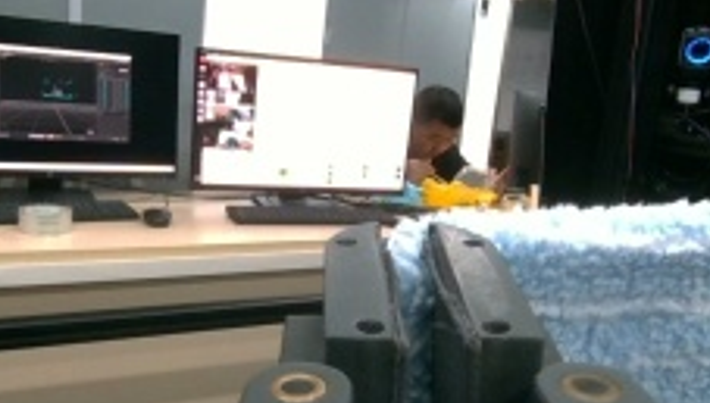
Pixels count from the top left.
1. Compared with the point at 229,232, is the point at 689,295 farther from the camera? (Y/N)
N.
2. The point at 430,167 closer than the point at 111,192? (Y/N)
N.
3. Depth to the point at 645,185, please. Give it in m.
Roughly 1.52m.
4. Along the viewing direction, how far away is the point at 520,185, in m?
Roughly 2.37m.
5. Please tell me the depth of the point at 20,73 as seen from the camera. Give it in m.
Roughly 1.52m.
